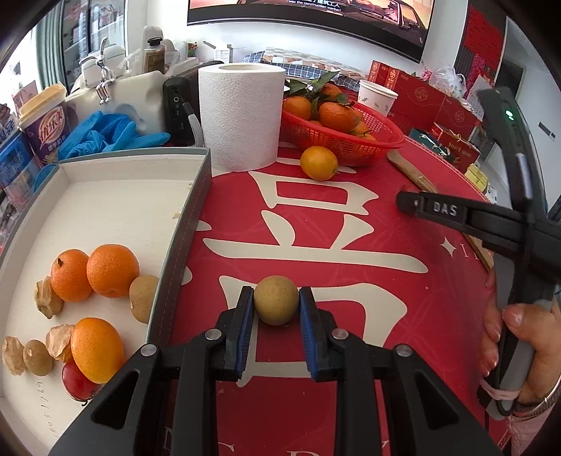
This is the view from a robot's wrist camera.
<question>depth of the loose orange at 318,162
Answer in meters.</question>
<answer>Around 0.184 meters.</answer>
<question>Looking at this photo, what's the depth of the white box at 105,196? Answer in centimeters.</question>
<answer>Around 16.3 centimeters.</answer>
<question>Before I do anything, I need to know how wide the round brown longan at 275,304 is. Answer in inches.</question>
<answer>Around 0.9 inches.</answer>
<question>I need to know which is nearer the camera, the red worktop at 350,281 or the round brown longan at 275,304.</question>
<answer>The round brown longan.</answer>
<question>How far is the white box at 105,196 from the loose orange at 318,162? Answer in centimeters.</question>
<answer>Around 21.2 centimeters.</answer>
